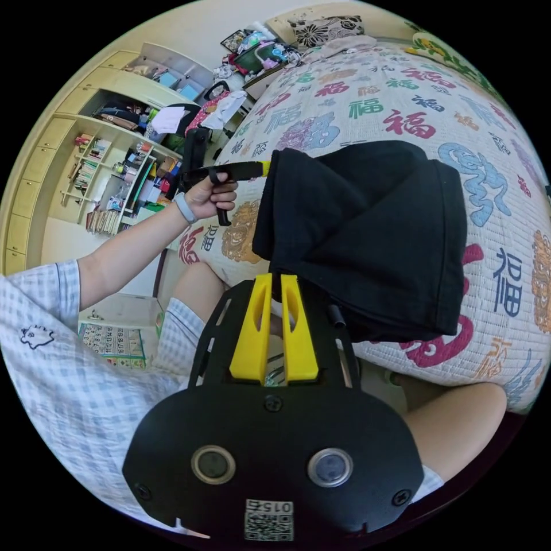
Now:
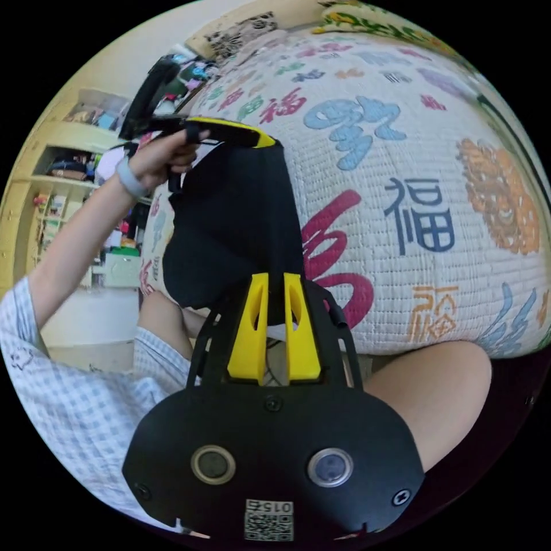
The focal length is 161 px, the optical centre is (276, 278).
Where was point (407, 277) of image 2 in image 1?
[492, 329]
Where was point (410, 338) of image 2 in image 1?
[475, 375]
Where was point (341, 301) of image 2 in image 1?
[451, 336]
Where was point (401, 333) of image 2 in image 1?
[472, 370]
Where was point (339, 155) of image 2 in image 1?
[472, 208]
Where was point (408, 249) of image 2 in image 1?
[498, 308]
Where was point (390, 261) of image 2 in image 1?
[487, 314]
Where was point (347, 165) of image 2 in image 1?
[477, 221]
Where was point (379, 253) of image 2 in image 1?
[484, 305]
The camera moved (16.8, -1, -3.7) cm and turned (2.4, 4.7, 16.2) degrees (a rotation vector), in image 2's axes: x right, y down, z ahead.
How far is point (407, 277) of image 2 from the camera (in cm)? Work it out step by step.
Same point in image 1: (492, 329)
Lens distortion: too large to triangulate
Estimated depth ≈ 14.5 cm
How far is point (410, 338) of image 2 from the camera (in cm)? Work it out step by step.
Same point in image 1: (475, 375)
Lens distortion: too large to triangulate
Estimated depth ≈ 14.9 cm
